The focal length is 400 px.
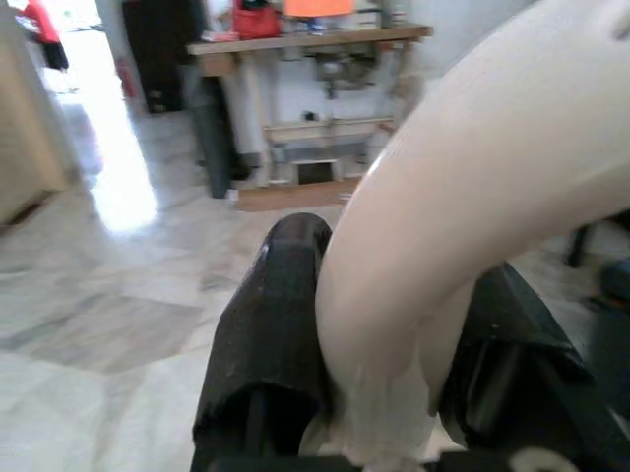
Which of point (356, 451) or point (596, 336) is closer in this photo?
point (356, 451)

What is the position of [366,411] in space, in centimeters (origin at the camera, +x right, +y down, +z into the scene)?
(0.8, 2.9, 6.5)

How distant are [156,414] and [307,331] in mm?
1012

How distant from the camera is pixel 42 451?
0.86m

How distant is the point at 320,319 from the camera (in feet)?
0.21

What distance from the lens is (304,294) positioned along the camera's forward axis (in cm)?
6.5

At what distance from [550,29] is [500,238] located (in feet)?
0.11

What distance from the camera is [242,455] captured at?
0.06 metres

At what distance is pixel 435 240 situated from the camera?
0.209 ft

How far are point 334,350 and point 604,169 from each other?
0.04 metres

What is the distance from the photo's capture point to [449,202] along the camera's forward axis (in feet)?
0.21

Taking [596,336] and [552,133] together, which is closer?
[552,133]

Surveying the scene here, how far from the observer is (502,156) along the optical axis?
0.195 ft

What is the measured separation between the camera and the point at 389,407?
6.5cm

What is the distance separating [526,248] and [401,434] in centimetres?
3.8

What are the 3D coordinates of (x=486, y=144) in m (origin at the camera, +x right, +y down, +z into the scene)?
(0.026, -0.014, 0.062)

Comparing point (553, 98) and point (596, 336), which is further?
point (596, 336)

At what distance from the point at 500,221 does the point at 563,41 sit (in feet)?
0.10

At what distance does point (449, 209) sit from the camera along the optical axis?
2.49 inches

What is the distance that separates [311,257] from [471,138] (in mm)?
33

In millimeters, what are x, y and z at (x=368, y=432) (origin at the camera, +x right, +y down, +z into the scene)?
(9, 34, 68)
